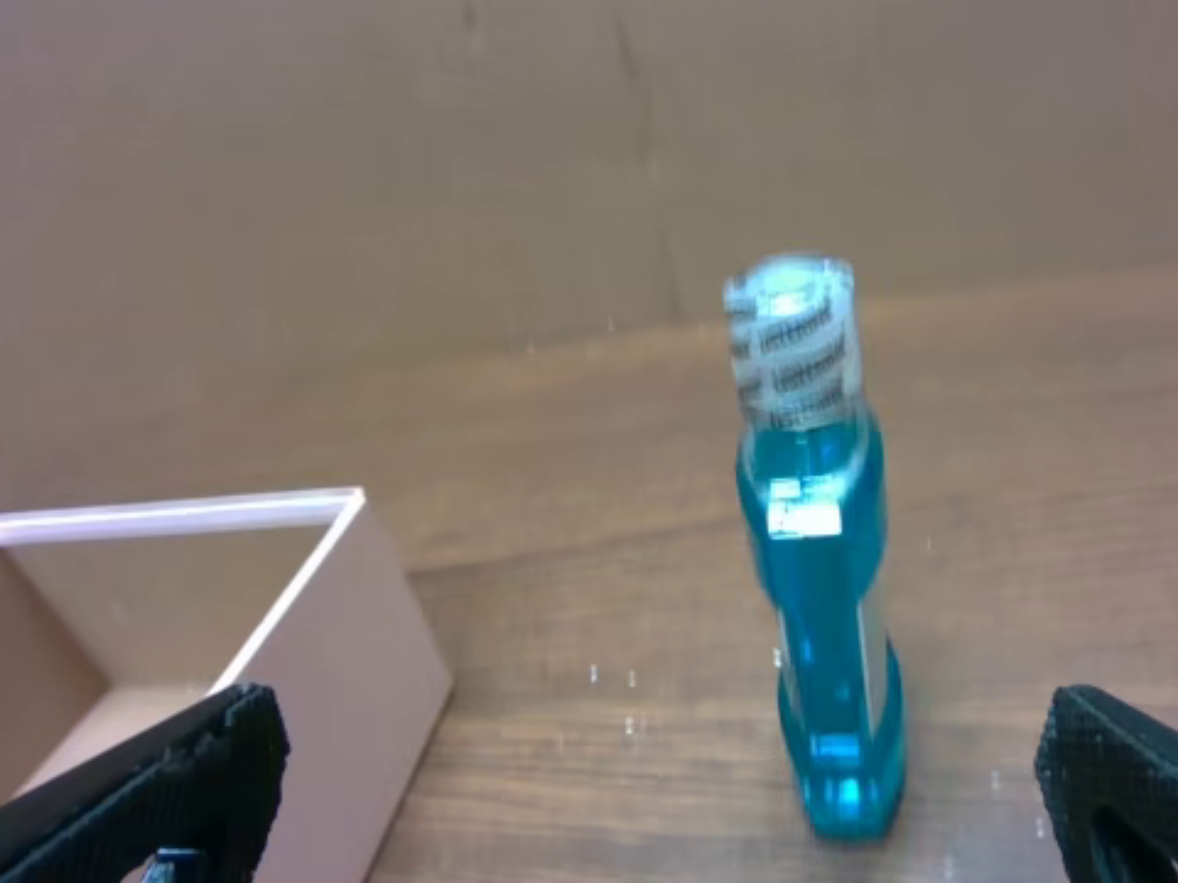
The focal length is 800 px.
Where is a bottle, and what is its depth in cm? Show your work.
Pixel: (808, 467)
Edges: (755, 552), (884, 542)
Apparent size = √((884 - 755)² + (552 - 542)²) = 129 px
True size ≈ 3.2 cm
Depth = focal length × true size / apparent size = 800 × 3.2 / 129 = 19.8 cm
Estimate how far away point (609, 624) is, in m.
0.354
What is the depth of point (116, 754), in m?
0.073
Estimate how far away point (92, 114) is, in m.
0.593
